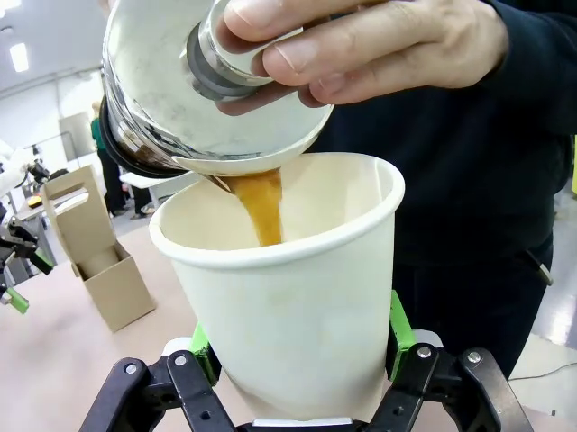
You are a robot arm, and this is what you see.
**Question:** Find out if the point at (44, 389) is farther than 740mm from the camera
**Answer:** nope

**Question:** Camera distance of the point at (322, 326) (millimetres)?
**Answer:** 81mm

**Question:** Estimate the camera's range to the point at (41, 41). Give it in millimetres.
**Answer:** 2777mm

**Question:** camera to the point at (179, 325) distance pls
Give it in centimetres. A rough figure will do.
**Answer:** 41cm

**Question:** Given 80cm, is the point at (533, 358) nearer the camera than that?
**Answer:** nope

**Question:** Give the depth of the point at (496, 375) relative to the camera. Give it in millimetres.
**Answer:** 76mm

